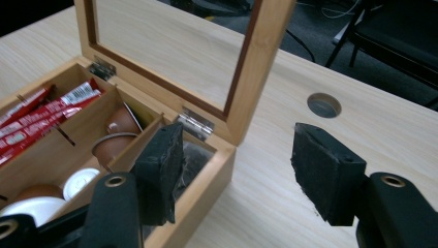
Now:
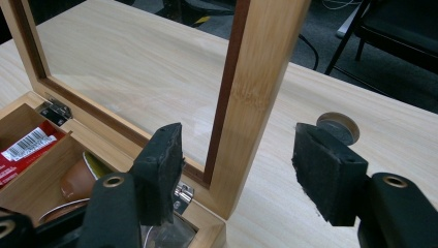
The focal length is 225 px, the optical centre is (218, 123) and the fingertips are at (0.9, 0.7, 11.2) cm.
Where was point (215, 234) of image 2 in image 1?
[228, 153]
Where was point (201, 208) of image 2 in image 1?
[219, 138]
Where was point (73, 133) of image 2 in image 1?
[118, 86]
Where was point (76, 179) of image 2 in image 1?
[119, 121]
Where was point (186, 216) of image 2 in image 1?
[207, 142]
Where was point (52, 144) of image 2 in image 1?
[98, 95]
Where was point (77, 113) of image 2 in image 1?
[122, 70]
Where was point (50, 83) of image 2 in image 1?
[99, 47]
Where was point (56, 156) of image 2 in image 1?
[103, 103]
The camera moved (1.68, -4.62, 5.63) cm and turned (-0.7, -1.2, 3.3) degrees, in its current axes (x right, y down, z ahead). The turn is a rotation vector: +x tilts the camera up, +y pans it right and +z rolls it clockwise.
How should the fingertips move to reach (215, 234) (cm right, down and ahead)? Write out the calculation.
Match in image 1: (228, 153)
Lens distortion: small
Without the rotation = (228, 153) rotated by (0.7, 1.2, -3.3) degrees = (234, 149)
Disparity in y = 149 − 234 = -85 px
Pixels from centre = 149 − 123 = 26 px
Depth = (focal length × move down − pixels from centre × move ahead) / disparity = (225 × (-4.62) − 26 × 5.63) / (-85) = (-1039.5 − 146.38) / (-85) = -1185.88 / (-85) = 14.0 cm
Right of the camera = (x − centre x) × depth / focal length = (215 − 218) × 14.0 / 225 = -0.2 cm
Down from the camera = (y − centre y) × depth / focal length = (234 − 123) × 14.0 / 225 = 6.9 cm
From the fingertips = (right, down, depth) − fingertips = (-0.2, 6.9, 14.0) − (0.9, 0.7, 11.2) = (-1.1, 6.2, 2.8) cm
Would the fingertips close on that exact spot? no
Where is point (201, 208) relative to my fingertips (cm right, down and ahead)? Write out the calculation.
Match in image 1: (219, 138)
Lens distortion: small
Without the rotation = (219, 138) rotated by (0.7, 1.2, -3.3) degrees = (224, 135)
Disparity in y = 135 − 208 = -73 px
Pixels from centre = 135 − 123 = 12 px
Depth = (focal length × move down − pixels from centre × move ahead) / disparity = (225 × (-4.62) − 12 × 5.63) / (-73) = (-1039.5 − 67.56) / (-73) = -1107.06 / (-73) = 15.2 cm
Right of the camera = (x − centre x) × depth / focal length = (201 − 218) × 15.2 / 225 = -1.1 cm
Down from the camera = (y − centre y) × depth / focal length = (208 − 123) × 15.2 / 225 = 5.7 cm
From the fingertips = (right, down, depth) − fingertips = (-1.1, 5.7, 15.2) − (0.9, 0.7, 11.2) = (-2.0, 5.0, 4.0) cm
Would the fingertips close on that exact spot? no
